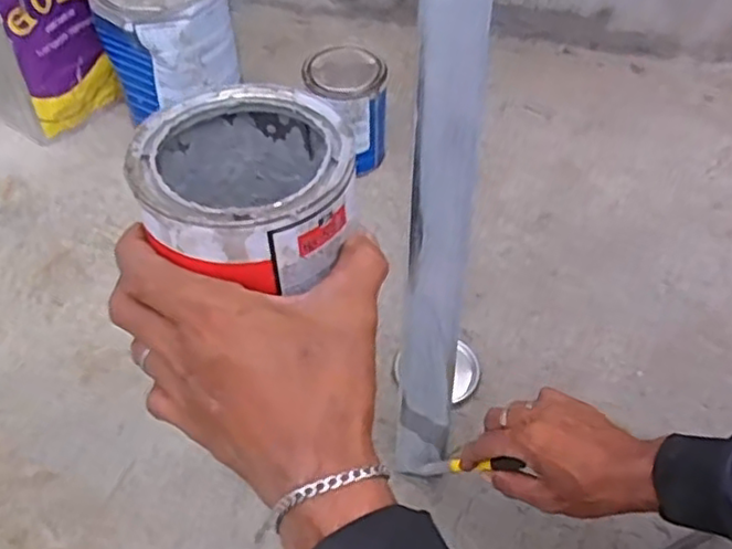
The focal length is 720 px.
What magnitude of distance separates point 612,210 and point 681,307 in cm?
16.5

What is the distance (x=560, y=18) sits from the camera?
1.122m

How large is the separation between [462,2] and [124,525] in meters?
0.539

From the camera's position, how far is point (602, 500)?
1.614 feet

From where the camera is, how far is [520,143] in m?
1.018

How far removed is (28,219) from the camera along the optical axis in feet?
2.995

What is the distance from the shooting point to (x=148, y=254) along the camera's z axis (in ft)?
1.089

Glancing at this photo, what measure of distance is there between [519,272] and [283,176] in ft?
1.659

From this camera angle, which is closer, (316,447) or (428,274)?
(316,447)

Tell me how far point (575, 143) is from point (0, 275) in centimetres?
76.1

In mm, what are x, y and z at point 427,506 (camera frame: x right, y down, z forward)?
(61, 229, 697)

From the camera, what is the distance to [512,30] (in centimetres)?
116.1

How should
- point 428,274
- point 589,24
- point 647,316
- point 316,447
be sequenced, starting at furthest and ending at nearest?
point 589,24, point 647,316, point 428,274, point 316,447

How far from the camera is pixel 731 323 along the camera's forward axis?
828mm

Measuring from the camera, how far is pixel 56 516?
2.222 feet

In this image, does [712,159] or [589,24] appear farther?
[589,24]

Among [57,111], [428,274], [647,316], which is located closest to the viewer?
[428,274]

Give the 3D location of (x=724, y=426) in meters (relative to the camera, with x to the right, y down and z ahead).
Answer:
(0.384, 0.163, 0.748)

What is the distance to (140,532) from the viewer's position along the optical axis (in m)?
0.668

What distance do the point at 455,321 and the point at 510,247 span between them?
30.2cm

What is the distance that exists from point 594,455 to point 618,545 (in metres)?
0.222

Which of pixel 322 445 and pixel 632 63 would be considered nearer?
pixel 322 445

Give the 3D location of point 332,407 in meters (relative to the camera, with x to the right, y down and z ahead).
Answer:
(-0.013, 0.053, 0.286)
